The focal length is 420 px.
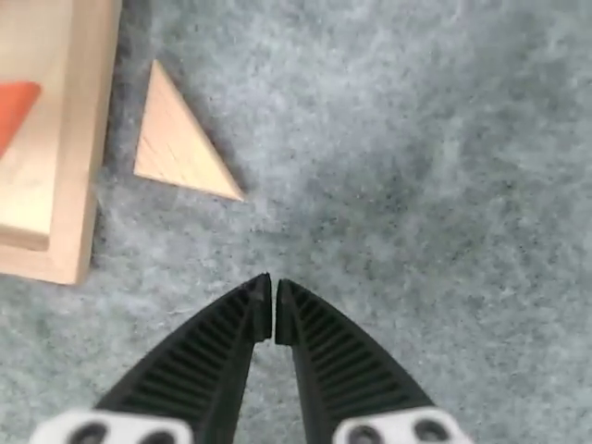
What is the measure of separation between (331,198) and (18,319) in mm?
114

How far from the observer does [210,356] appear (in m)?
0.094

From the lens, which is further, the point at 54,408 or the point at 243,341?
the point at 54,408

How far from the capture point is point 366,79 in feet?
0.429

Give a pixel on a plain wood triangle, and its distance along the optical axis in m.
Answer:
(180, 142), 0.127 m

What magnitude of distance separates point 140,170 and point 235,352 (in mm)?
67

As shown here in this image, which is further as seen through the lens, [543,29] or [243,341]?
[543,29]

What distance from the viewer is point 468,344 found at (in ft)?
0.479

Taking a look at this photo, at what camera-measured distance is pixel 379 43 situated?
0.423ft

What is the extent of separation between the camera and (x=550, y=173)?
0.136m

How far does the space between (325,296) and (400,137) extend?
2.29 inches

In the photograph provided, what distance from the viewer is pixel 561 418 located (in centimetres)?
15.2

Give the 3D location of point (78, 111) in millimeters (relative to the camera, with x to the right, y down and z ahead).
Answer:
(-66, -32, 122)

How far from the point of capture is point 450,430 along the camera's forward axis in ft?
0.241

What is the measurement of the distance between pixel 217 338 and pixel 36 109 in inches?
3.56

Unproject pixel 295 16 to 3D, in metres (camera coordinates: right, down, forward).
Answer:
(-0.003, -0.062, 0.127)

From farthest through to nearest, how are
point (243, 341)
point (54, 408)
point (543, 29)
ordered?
point (54, 408)
point (543, 29)
point (243, 341)

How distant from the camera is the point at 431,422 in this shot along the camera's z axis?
7.5cm
